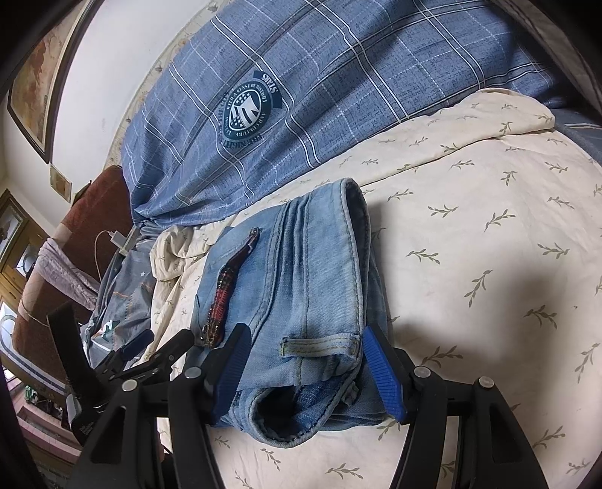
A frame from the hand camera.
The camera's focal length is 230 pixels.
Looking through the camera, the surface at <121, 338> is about 40.0 cm away.
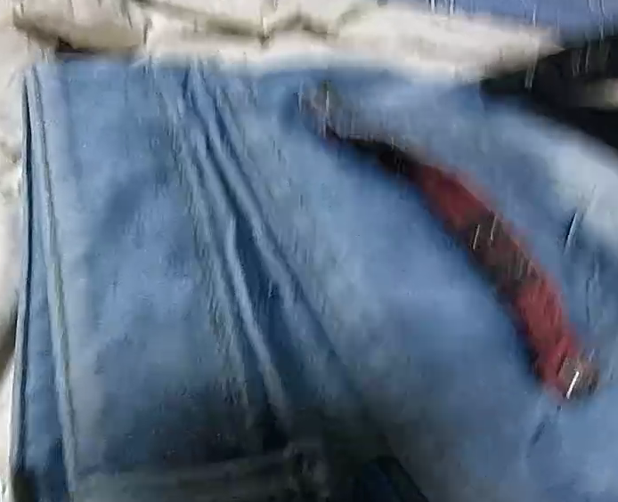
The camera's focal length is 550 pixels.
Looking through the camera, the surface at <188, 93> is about 15.6 cm away.
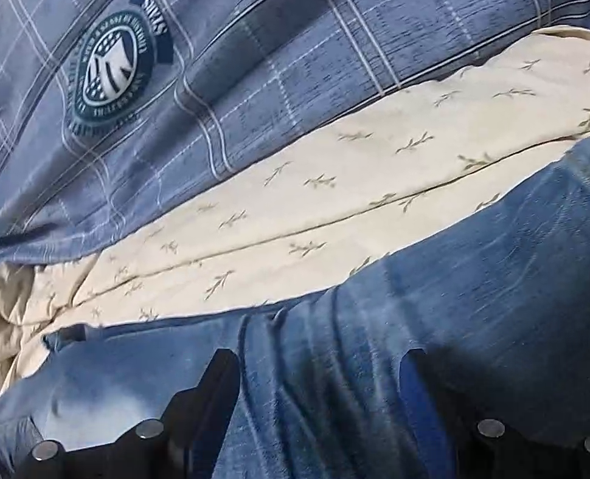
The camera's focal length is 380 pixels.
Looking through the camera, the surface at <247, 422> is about 14.4 cm away.
